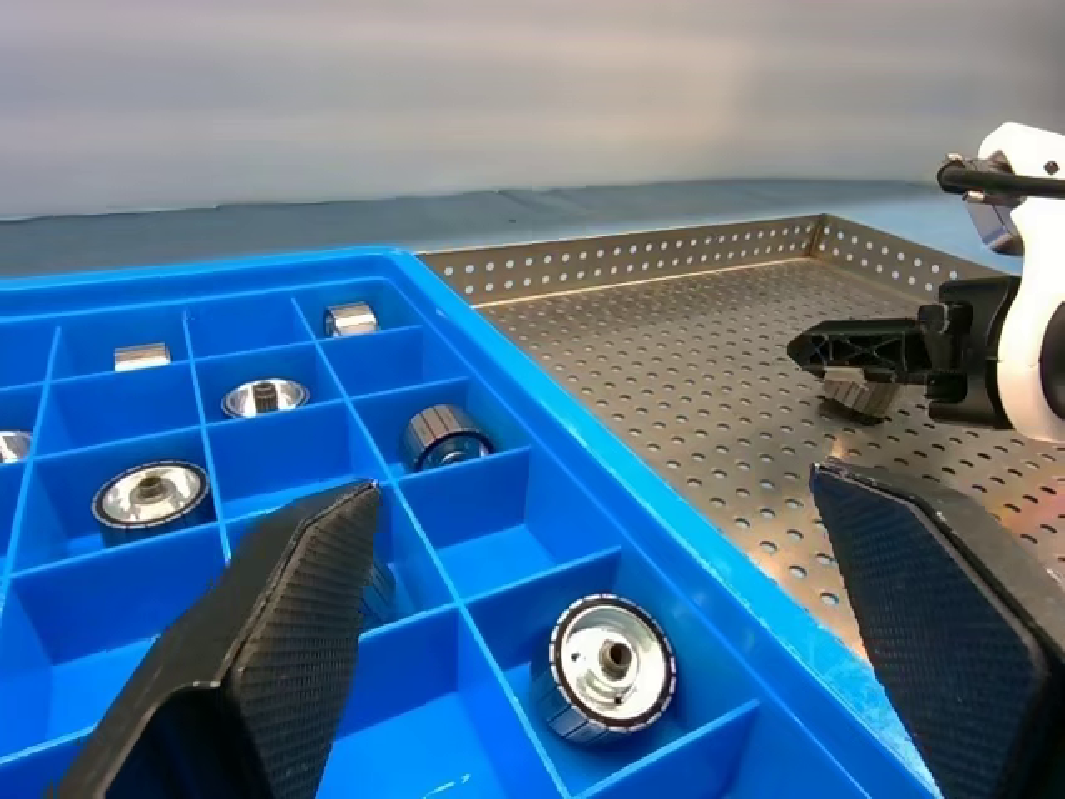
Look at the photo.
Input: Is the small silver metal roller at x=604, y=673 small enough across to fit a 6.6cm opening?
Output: Yes.
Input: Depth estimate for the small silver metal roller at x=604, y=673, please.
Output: 16.8cm.
